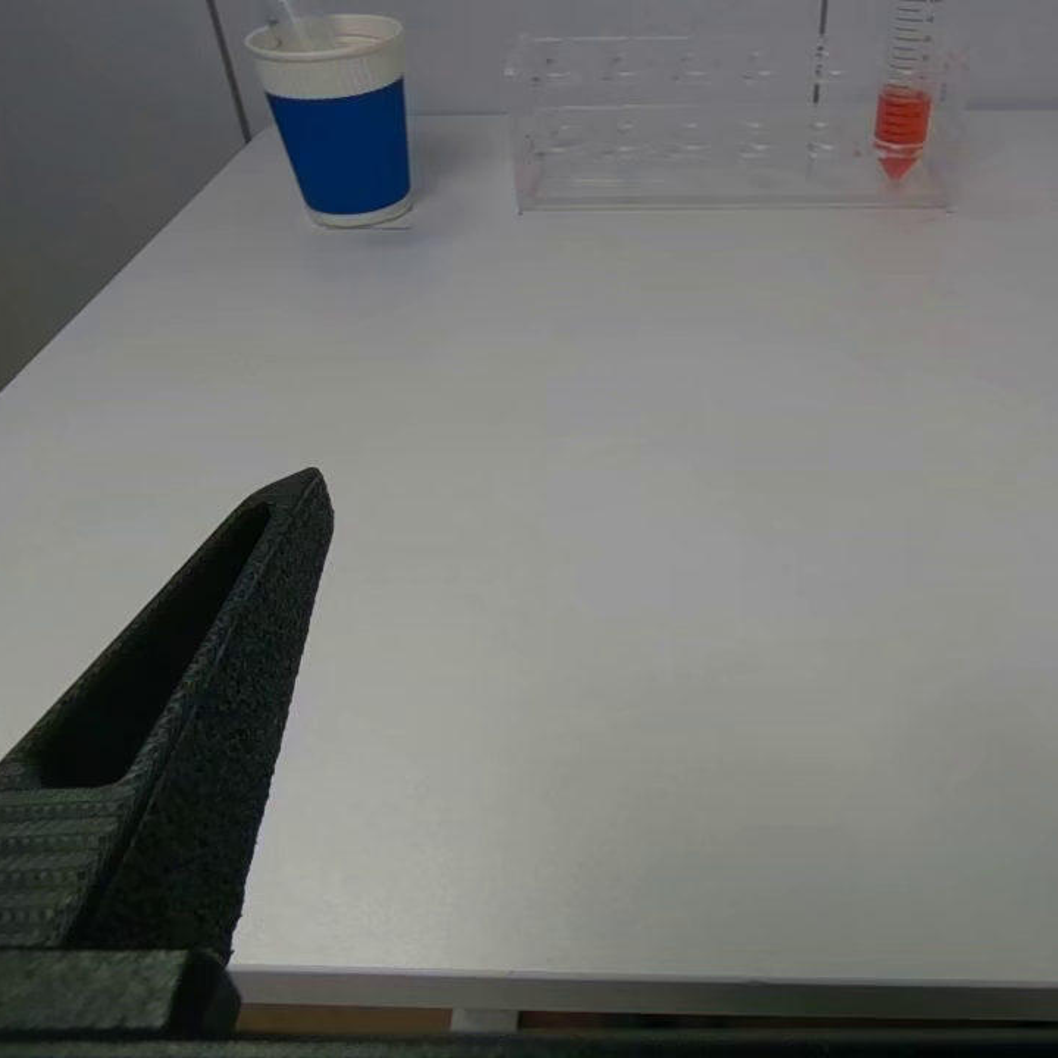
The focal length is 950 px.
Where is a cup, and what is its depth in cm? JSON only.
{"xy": [337, 85], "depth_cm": 47.1}
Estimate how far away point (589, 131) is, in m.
0.534
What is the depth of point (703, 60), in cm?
63.6
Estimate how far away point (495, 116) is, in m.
0.646
